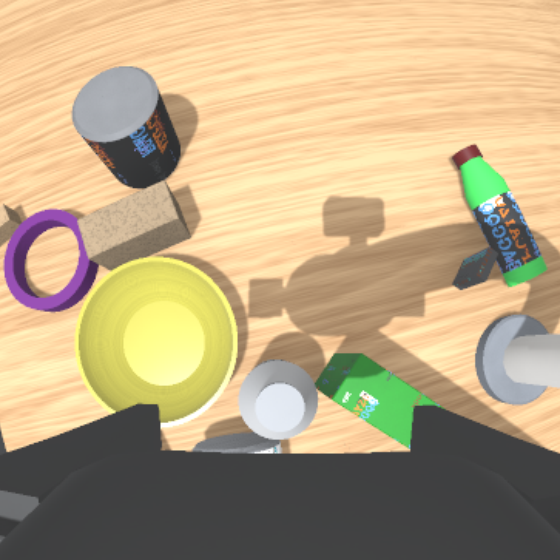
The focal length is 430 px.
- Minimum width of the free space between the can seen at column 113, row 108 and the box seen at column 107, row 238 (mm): 27
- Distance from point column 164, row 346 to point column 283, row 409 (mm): 170
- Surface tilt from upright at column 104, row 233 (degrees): 90
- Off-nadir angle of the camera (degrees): 10
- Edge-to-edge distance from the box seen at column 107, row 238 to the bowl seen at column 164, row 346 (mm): 10
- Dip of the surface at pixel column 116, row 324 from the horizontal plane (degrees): 45
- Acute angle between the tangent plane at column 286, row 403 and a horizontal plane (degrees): 0
